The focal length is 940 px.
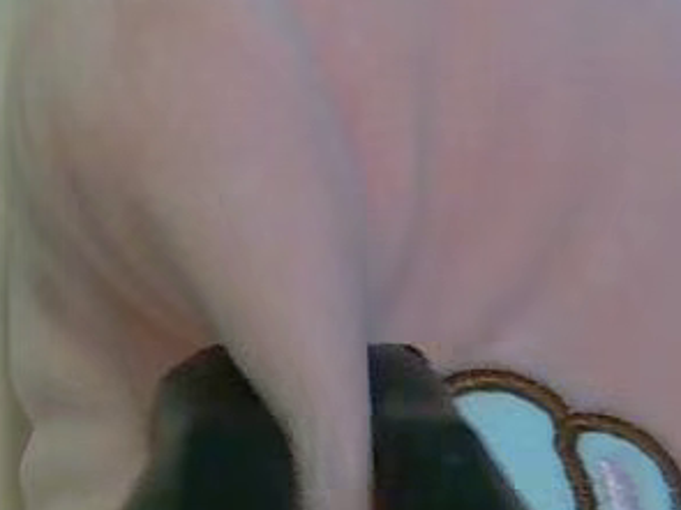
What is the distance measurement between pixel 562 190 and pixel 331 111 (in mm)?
40

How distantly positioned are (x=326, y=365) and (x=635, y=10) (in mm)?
92

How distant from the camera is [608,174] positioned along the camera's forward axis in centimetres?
13.1

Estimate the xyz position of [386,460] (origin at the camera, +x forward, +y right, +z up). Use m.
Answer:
(0.070, 0.003, -0.015)

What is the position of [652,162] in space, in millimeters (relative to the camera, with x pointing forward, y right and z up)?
(135, 42, 12)

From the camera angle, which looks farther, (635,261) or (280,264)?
(635,261)

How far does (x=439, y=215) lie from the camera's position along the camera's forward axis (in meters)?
0.114

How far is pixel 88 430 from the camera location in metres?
0.116

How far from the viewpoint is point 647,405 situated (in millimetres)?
122

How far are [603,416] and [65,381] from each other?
0.225 ft

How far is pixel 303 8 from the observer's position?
0.108m

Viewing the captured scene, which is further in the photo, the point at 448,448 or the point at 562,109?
the point at 562,109

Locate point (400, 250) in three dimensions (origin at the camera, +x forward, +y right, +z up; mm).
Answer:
(111, 7, 0)

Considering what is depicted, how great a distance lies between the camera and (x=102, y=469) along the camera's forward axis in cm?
11.0

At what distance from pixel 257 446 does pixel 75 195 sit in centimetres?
4.5

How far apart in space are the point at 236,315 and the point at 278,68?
0.030m

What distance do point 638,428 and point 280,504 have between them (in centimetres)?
6.9

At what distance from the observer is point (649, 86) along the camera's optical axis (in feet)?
0.454

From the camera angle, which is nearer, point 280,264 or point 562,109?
point 280,264

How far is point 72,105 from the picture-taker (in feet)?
0.320

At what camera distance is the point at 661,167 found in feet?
0.445
